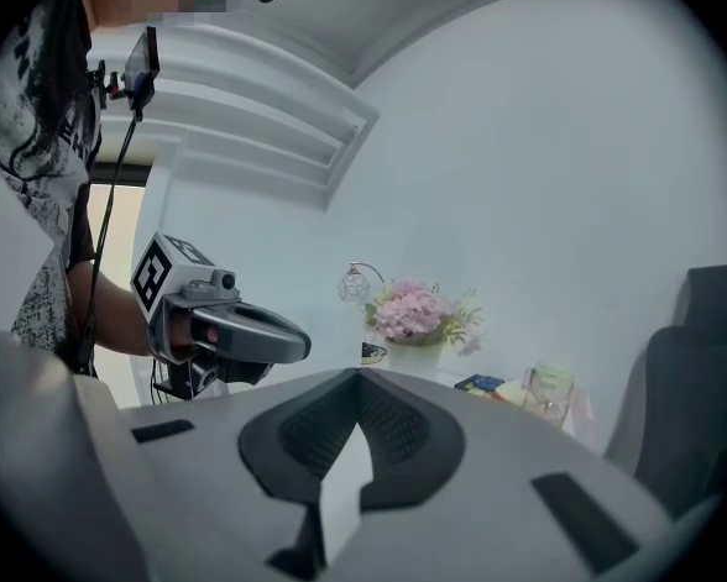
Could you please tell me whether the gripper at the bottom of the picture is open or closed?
It looks closed.
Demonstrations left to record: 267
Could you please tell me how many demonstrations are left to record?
There are 267 demonstrations left to record.
what is distance of the surface at (307, 346) to the camera
Answer in mm.
163
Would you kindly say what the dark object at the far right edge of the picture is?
It appears to be the dark back of a chair or seat.
Check: the flowers at (417, 309) nearer than 400 millimeters to camera?
Yep
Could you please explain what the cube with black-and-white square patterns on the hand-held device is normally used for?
Such a marker cube is normally used to help cameras track the position and orientation of the device.
